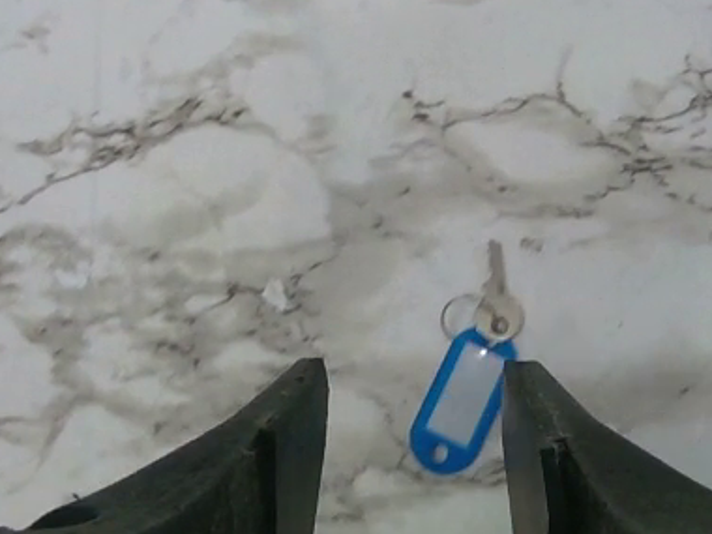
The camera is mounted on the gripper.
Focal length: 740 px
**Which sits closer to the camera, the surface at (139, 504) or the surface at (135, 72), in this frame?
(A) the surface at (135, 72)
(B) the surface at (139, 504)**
(B) the surface at (139, 504)

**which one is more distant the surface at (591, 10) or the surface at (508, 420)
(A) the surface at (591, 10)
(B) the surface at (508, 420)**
(A) the surface at (591, 10)

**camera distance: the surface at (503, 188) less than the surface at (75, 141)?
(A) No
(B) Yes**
(B) Yes

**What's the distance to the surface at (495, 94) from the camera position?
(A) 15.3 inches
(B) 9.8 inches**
(B) 9.8 inches

